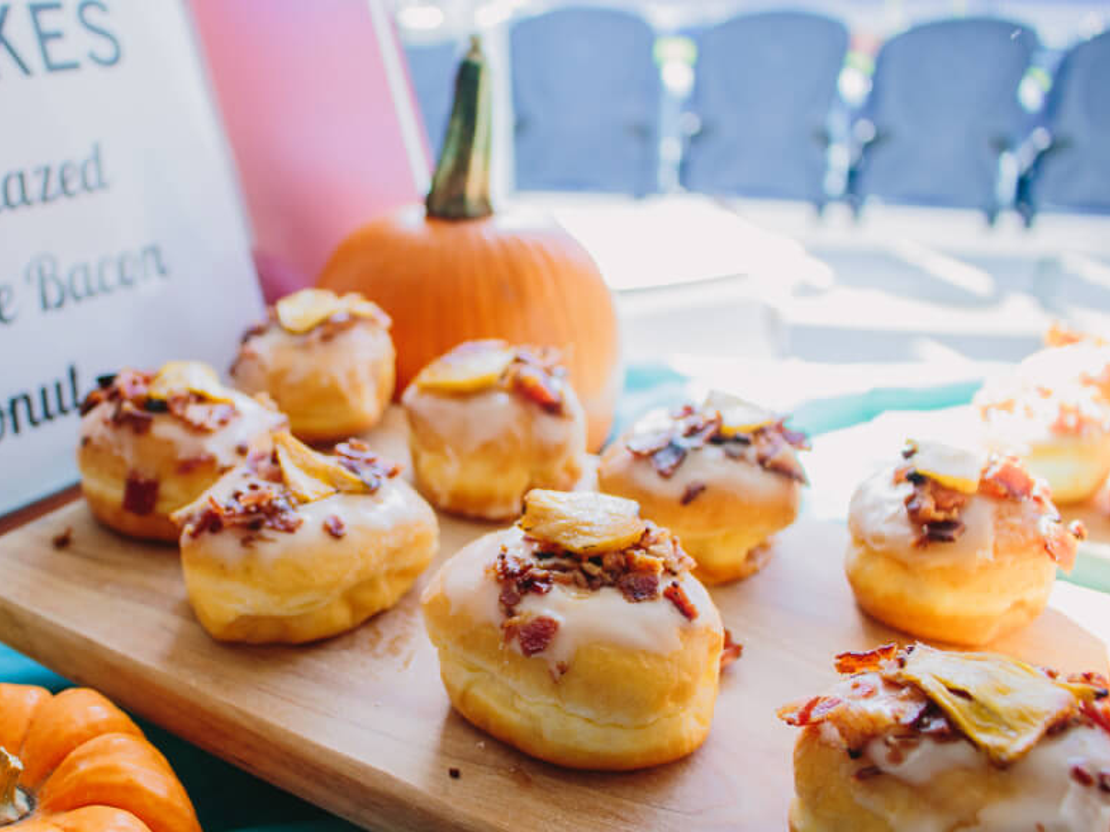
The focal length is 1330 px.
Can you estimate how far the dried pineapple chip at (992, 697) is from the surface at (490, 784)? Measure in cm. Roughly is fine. Straight line: 12 cm.
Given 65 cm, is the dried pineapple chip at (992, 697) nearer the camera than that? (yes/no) yes
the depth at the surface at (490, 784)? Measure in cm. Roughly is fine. I'd say 34 cm.
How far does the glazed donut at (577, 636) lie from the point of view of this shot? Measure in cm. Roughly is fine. 34 cm.
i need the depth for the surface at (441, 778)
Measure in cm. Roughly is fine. 34 cm or so.
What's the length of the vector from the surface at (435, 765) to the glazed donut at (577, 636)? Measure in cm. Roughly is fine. Roughly 5 cm in a straight line.
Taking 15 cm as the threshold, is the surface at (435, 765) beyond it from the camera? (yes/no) yes
